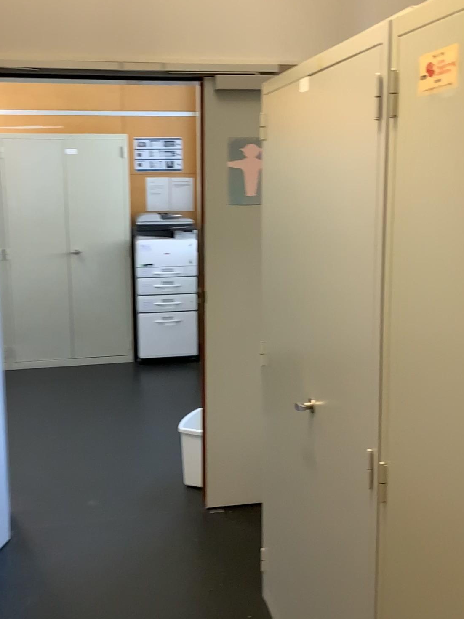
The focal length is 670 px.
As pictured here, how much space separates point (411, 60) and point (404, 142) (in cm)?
15

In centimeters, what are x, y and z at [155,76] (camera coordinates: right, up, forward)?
(-32, 99, 279)

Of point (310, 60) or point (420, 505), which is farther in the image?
point (310, 60)

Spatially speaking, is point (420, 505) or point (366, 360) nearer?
point (420, 505)

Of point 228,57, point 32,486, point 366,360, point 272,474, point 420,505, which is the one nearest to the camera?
point 420,505

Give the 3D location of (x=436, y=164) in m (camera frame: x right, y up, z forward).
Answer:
(0.35, 0.25, 1.15)

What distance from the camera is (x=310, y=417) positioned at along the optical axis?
1.91 metres

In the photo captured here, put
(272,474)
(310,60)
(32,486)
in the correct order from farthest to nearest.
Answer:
(32,486)
(272,474)
(310,60)

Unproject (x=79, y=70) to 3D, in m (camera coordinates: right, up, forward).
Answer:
(-0.63, 0.99, 2.71)

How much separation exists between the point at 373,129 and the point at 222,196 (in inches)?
65.2

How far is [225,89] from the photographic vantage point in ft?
9.44

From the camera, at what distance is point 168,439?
13.4 feet

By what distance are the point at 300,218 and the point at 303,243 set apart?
3.0 inches

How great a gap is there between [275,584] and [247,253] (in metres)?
1.39

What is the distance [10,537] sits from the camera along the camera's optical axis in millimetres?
2960

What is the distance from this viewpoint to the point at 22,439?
4013 millimetres

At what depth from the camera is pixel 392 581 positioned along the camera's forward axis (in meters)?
1.42

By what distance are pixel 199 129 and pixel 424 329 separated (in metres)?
1.99

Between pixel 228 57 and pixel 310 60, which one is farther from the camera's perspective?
pixel 228 57

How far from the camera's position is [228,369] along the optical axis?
3159mm

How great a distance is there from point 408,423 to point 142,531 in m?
2.04

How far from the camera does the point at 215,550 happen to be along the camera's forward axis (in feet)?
9.56

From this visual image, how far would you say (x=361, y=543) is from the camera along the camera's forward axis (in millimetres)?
1575
